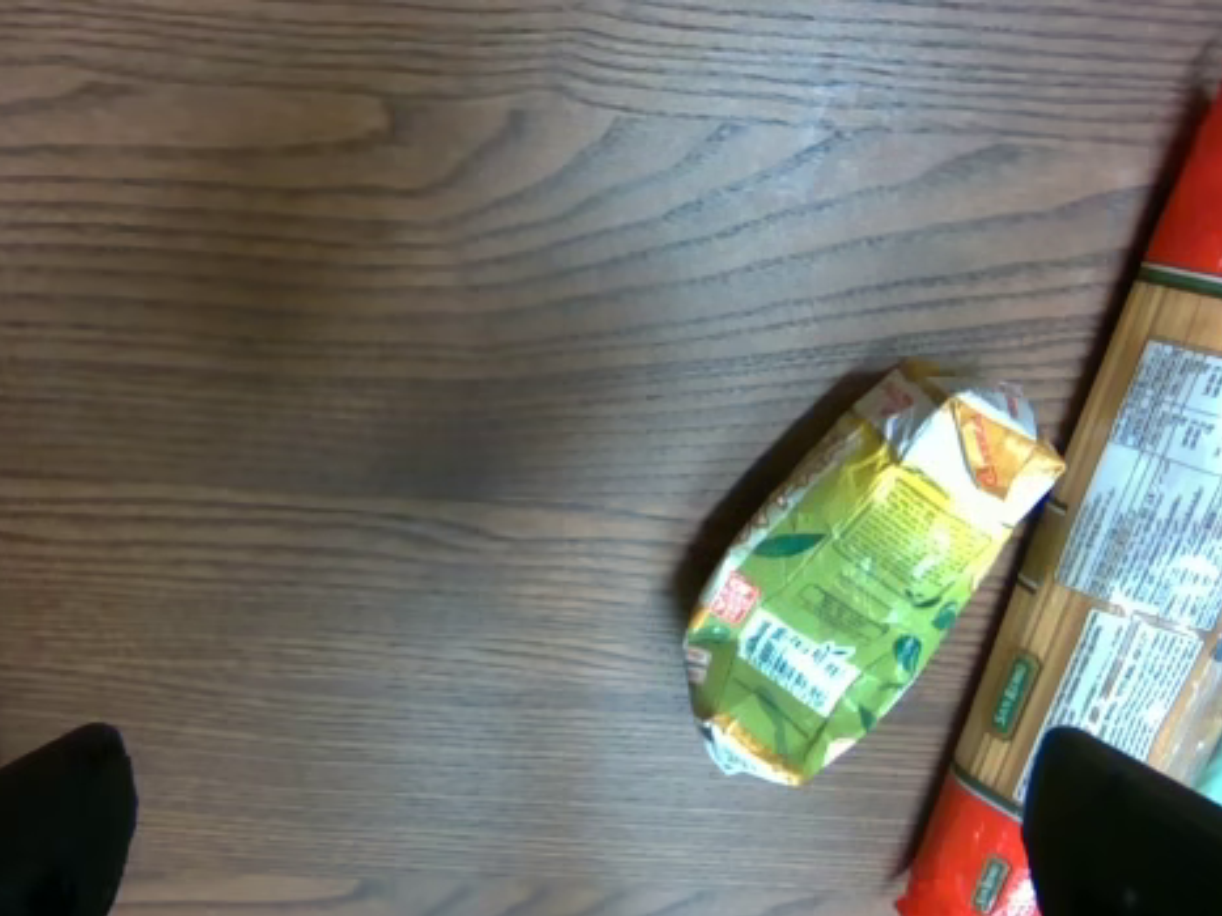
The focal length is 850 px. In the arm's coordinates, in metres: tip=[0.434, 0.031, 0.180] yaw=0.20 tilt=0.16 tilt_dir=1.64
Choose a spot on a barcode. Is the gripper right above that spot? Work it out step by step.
Barcode: pixel (809, 668)
Going straight down, the gripper lands at: (553, 404)
Gap right in the picture ≈ 0.080 m
Gap up in the picture ≈ -0.073 m
Picture right, in the arm's axes = (cos(yaw), sin(yaw)) = (cos(0.20), sin(0.20)) = (0.980, 0.199)
Picture up, in the arm's axes = (-sin(yaw), cos(yaw)) = (-0.199, 0.980)
Move = gap right × picture right + gap up × picture up = 0.080 × (0.980, 0.199) + (-0.073) × (-0.199, 0.980) = (0.093, -0.056) m
Goal = tip + move = (0.434, 0.031) + (0.093, -0.056) = (0.527, -0.025) m
Distance to move = √(0.093² + (-0.056)²) = 0.109 m
Lined up (within 0.02 m)? 0.109 ≥ 0.02, so no
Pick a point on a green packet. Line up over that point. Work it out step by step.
Green packet: pixel (862, 553)
Going straight down, the gripper lands at: (553, 404)
Gap right in the picture ≈ 0.089 m
Gap up in the picture ≈ -0.032 m
Picture right, in the arm's axes = (cos(yaw), sin(yaw)) = (cos(0.20), sin(0.20)) = (0.980, 0.199)
Picture up, in the arm's axes = (-sin(yaw), cos(yaw)) = (-0.199, 0.980)
Move = gap right × picture right + gap up × picture up = 0.089 × (0.980, 0.199) + (-0.032) × (-0.199, 0.980) = (0.094, -0.014) m
Goal = tip + move = (0.434, 0.031) + (0.094, -0.014) = (0.528, 0.017) m
Distance to move = √(0.094² + (-0.014)²) = 0.095 m
Already lined up (within 0.02 m)? 0.095 ≥ 0.02, so no
